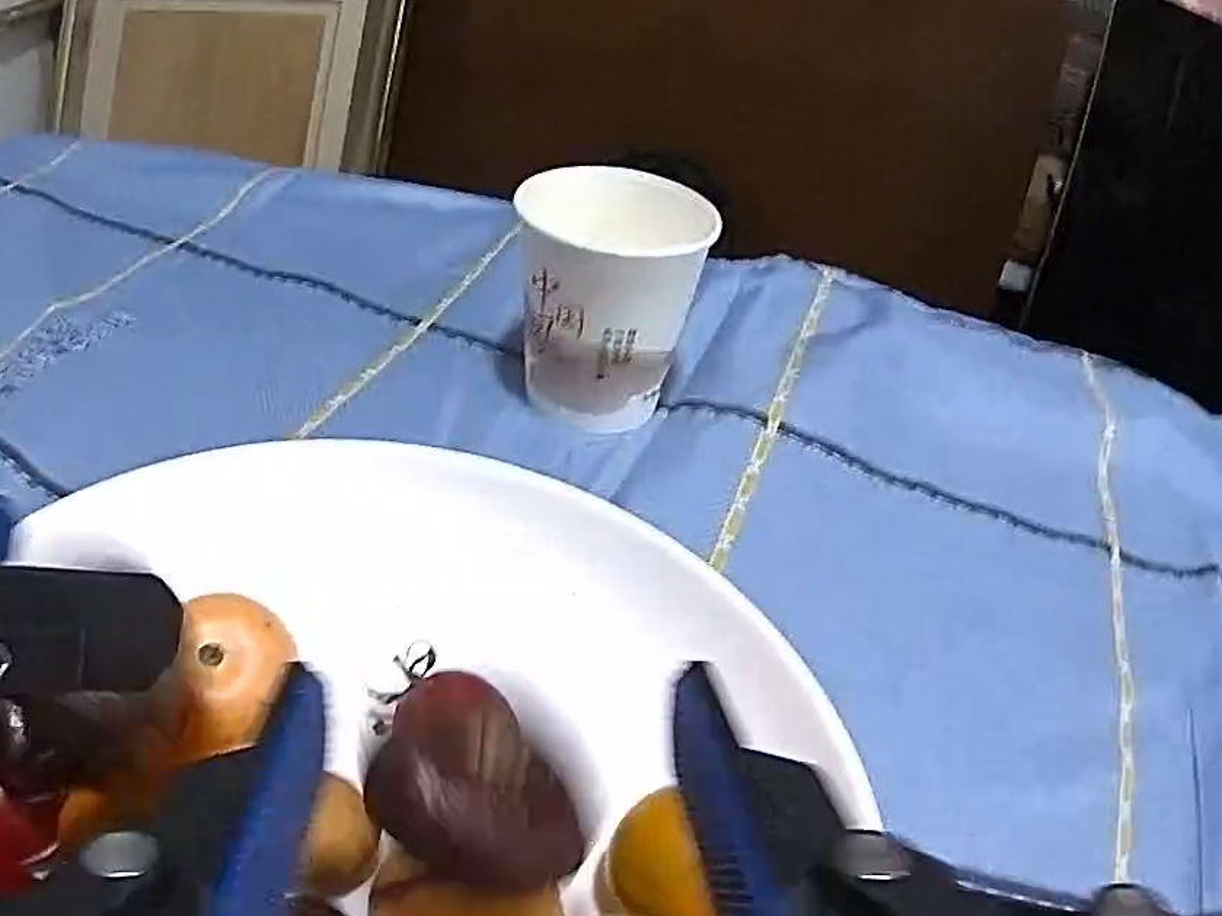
> whats closer to the camera the paper cup or the white plate
Answer in JSON.
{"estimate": "white plate"}
